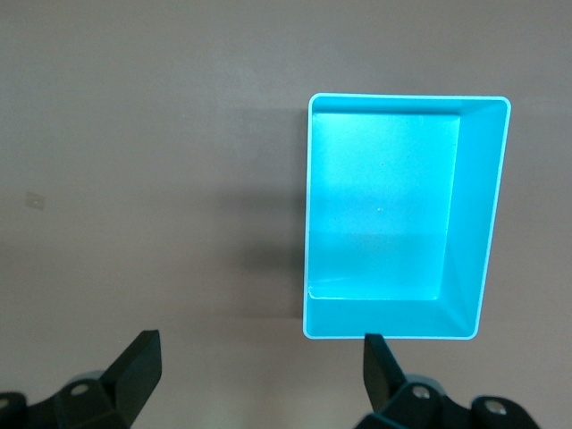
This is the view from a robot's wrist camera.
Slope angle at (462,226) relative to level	87 degrees
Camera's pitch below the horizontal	78 degrees
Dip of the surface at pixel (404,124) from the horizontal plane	0 degrees
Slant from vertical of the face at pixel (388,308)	3 degrees
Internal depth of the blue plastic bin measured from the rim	9.9 cm
